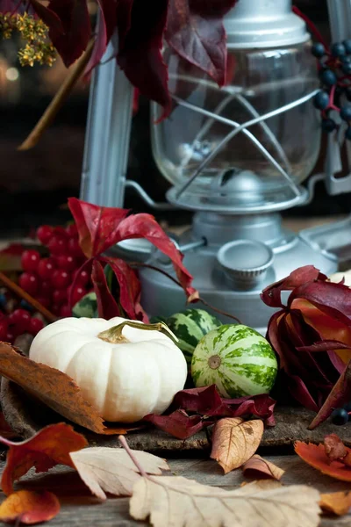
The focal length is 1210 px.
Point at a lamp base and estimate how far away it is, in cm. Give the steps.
Position in the image: (219, 276)
Opposite edges: (142, 288), (330, 255)
Span in pixels = sqrt((330 - 142)**2 + (288 - 255)**2) = 191 px
Real span ~ 12.9 cm
Distance from the camera = focal length * real span / span in pixels = 1210 * 12.9 / 191 = 81.7 cm
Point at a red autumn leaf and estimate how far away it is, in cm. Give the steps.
Position in the image: (209, 411)
Opposite edges: (144, 418), (274, 402)
Span in pixels = sqrt((274 - 144)**2 + (418 - 402)**2) = 131 px
Real span ~ 7.2 cm
Distance from the camera = focal length * real span / span in pixels = 1210 * 7.2 / 131 = 66.5 cm
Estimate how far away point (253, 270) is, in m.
0.77
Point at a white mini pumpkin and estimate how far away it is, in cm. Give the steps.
Position in the image: (115, 364)
Opposite edges: (36, 336), (182, 387)
Span in pixels = sqrt((182 - 36)**2 + (387 - 336)**2) = 155 px
Real span ~ 8.3 cm
Distance from the camera = focal length * real span / span in pixels = 1210 * 8.3 / 155 = 64.8 cm
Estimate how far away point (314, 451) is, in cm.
62.7
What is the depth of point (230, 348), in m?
0.68
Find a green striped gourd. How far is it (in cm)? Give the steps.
Position in the image: (234, 362)
Opposite edges: (193, 354), (277, 369)
Span in pixels = sqrt((277 - 193)**2 + (369 - 354)**2) = 85 px
Real span ~ 4.8 cm
Distance from the camera = focal length * real span / span in pixels = 1210 * 4.8 / 85 = 68.3 cm
